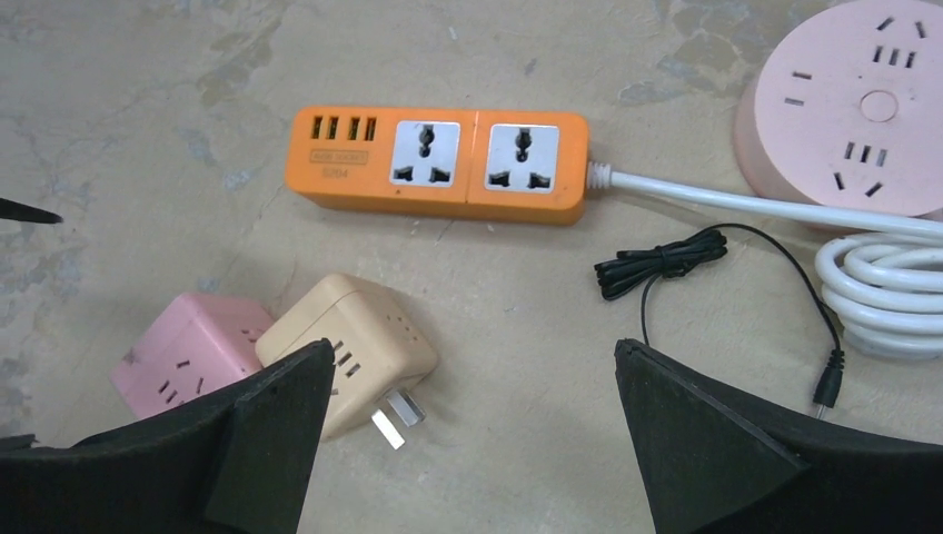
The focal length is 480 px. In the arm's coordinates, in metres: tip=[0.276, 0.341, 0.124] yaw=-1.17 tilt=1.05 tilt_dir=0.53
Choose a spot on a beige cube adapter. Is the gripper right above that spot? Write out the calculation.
Beige cube adapter: pixel (348, 312)
Spot straight below the gripper: (521, 369)
Offset right in the picture ≈ -0.067 m
Offset up in the picture ≈ 0.024 m
Picture right, in the arm's axes = (cos(yaw), sin(yaw)) = (cos(-1.17), sin(-1.17)) = (0.390, -0.921)
Picture up, in the arm's axes = (-sin(yaw), cos(yaw)) = (0.921, 0.390)
Move = offset right · picture right + offset up · picture up = -0.067 · (0.390, -0.921) + 0.024 · (0.921, 0.390) = (-0.004, 0.071) m
Goal = tip + move = (0.276, 0.341) + (-0.004, 0.071) = (0.272, 0.412) m
Distance to move = √((-0.004)² + 0.071²) = 0.071 m
Lined up (within 0.02 m)? 0.071 ≥ 0.02, so no
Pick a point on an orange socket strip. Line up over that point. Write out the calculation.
Orange socket strip: pixel (466, 164)
Spot straight below the gripper: (521, 369)
Offset right in the picture ≈ -0.020 m
Offset up in the picture ≈ 0.099 m
Picture right, in the arm's axes = (cos(yaw), sin(yaw)) = (cos(-1.17), sin(-1.17)) = (0.390, -0.921)
Picture up, in the arm's axes = (-sin(yaw), cos(yaw)) = (0.921, 0.390)
Move = offset right · picture right + offset up · picture up = -0.020 · (0.390, -0.921) + 0.099 · (0.921, 0.390) = (0.083, 0.057) m
Goal = tip + move = (0.276, 0.341) + (0.083, 0.057) = (0.359, 0.398) m
Distance to move = √(0.083² + 0.057²) = 0.101 m
Lined up to begin with (within 0.02 m)? 0.101 ≥ 0.02, so no
